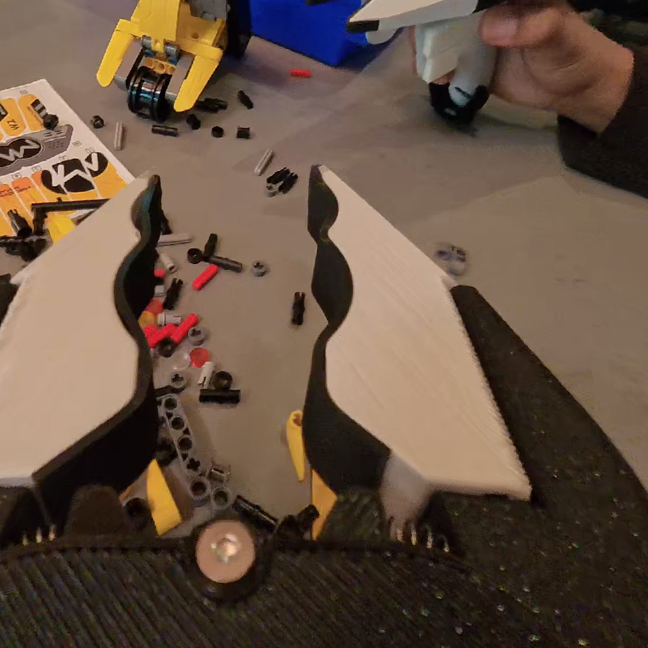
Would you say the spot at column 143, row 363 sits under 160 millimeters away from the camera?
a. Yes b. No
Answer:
a.
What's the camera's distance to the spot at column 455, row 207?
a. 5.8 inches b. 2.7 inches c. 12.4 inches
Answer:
c.
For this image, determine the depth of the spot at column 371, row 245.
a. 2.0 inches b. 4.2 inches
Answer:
b.
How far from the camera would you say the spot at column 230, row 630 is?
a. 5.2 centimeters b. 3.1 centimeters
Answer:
a.
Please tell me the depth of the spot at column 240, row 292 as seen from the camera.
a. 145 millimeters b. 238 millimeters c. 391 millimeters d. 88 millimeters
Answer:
b.
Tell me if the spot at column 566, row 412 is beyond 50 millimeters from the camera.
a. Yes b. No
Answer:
a.
